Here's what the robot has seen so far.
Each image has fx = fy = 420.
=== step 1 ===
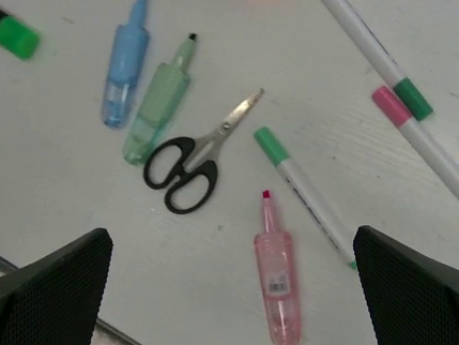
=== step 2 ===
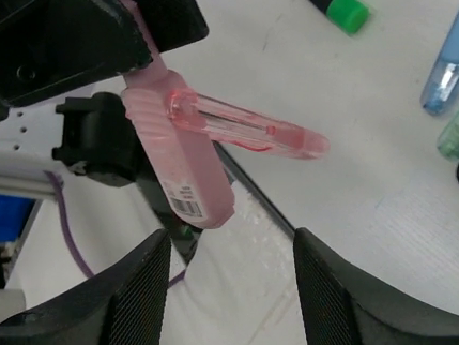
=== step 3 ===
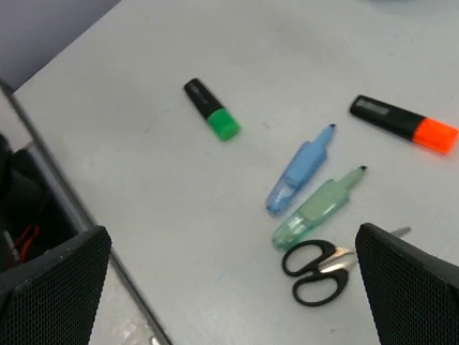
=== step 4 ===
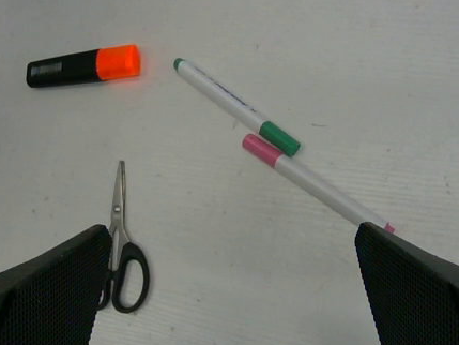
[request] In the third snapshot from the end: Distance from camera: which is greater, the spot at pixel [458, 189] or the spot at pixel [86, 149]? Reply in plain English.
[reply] The spot at pixel [86, 149] is the farther one.
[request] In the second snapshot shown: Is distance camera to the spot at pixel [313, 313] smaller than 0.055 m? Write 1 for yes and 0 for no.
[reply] 0
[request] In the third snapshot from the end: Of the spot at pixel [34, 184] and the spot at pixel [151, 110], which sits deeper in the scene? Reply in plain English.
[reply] My answer is the spot at pixel [34, 184].
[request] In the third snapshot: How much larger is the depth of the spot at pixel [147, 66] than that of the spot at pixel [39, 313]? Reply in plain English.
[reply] The spot at pixel [147, 66] is farther by 0.487 m.
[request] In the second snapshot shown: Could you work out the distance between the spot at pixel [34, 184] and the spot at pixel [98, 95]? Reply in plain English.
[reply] Roughly 0.381 m.
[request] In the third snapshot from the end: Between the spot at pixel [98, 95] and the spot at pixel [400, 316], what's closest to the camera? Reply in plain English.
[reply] Going with the spot at pixel [400, 316].
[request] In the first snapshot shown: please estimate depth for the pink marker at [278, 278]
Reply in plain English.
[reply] Looks like 0.302 m.
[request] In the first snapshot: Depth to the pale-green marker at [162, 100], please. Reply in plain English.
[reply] Roughly 0.330 m from the viewpoint.
